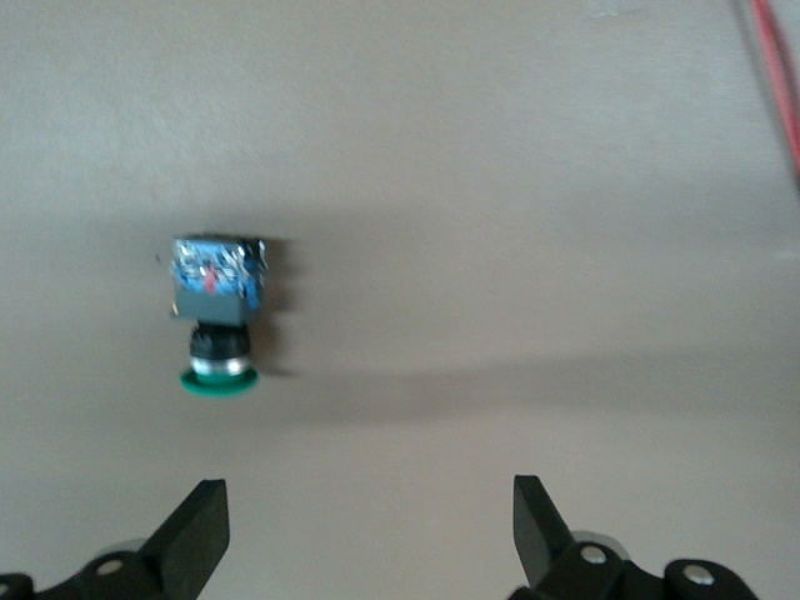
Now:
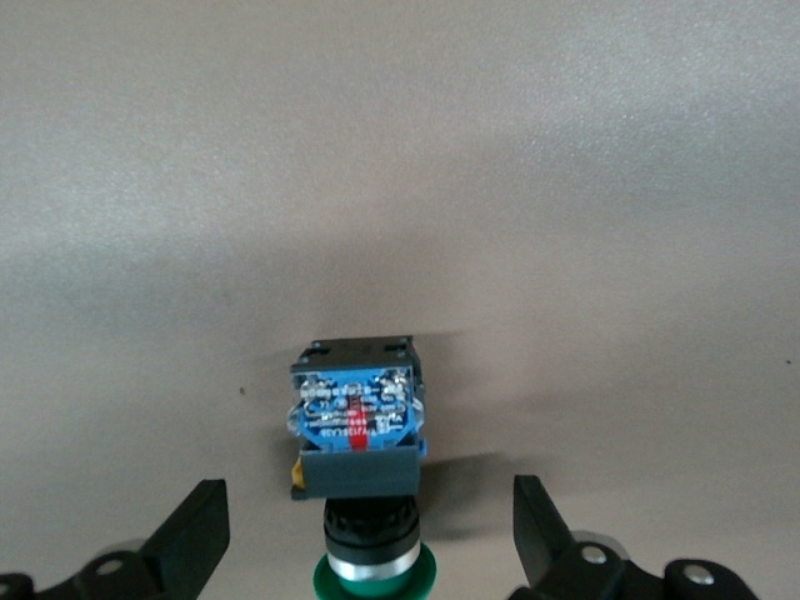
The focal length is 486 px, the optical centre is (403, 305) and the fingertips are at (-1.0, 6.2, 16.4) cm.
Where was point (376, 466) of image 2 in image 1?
[218, 305]
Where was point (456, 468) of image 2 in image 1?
[286, 331]
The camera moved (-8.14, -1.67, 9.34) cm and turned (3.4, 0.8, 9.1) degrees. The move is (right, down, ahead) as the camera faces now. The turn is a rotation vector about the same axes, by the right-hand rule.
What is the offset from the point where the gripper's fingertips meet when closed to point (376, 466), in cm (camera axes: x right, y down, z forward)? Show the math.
In image 1: (218, 305)
Lens distortion: small
Without the rotation = (218, 305) rotated by (-3.4, -0.8, -9.1) degrees = (214, 364)
Shift in x = 214 − 376 = -162 px
Pixels from centre = 214 − 403 = -189 px
Depth = (focal length × move right − pixels from centre × move ahead) / shift = (486 × (-8.14) − (-189) × 9.34) / (-162) = (-3956.04 − (-1765.26)) / (-162) = -2190.78 / (-162) = 13.5 cm
Right of the camera = (x − centre x) × depth / focal length = (376 − 403) × 13.5 / 486 = -0.8 cm
Down from the camera = (y − centre y) × depth / focal length = (466 − 305) × 13.5 / 486 = 4.5 cm
From the fingertips = (right, down, depth) − fingertips = (-0.8, 4.5, 13.5) − (-1.0, 6.2, 16.4) = (0.2, -1.7, -2.9) cm
Between the fingers? no
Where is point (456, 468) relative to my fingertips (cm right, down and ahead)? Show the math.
In image 1: (286, 331)
Lens distortion: small
Without the rotation = (286, 331) rotated by (-3.4, -0.8, -9.1) degrees = (286, 379)
Shift in x = 286 − 456 = -170 px
Pixels from centre = 286 − 403 = -117 px
Depth = (focal length × move right − pixels from centre × move ahead) / shift = (486 × (-8.14) − (-117) × 9.34) / (-170) = (-3956.04 − (-1092.78)) / (-170) = -2863.26 / (-170) = 16.8 cm
Right of the camera = (x − centre x) × depth / focal length = (456 − 403) × 16.8 / 486 = 1.8 cm
Down from the camera = (y − centre y) × depth / focal length = (468 − 305) × 16.8 / 486 = 5.6 cm
From the fingertips = (right, down, depth) − fingertips = (1.8, 5.6, 16.8) − (-1.0, 6.2, 16.4) = (2.8, -0.6, 0.4) cm
Between the fingers? maybe
